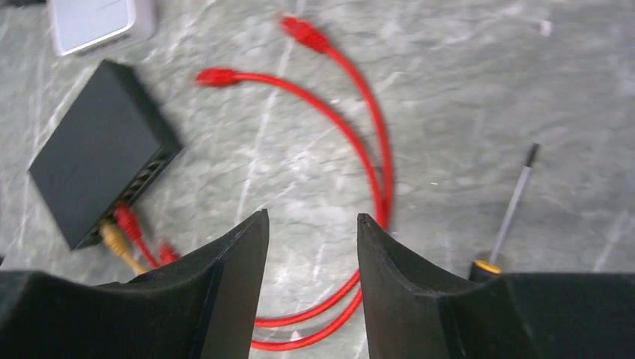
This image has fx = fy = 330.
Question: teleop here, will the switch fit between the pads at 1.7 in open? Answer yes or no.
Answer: no

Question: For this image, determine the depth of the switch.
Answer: 11.2 in

